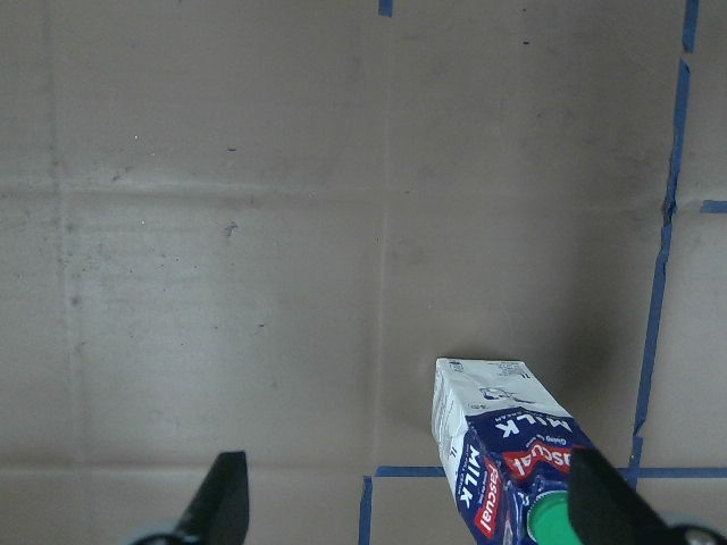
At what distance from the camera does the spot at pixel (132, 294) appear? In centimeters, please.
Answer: Approximately 42.2 cm.
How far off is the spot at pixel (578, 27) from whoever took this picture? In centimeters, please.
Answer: Approximately 40.1 cm.
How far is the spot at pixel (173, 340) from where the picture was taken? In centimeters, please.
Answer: Approximately 43.0 cm.
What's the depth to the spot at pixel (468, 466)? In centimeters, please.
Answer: Approximately 33.3 cm.
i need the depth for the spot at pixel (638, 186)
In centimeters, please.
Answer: Approximately 42.5 cm.
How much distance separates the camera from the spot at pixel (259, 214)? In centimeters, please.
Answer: Approximately 41.5 cm.
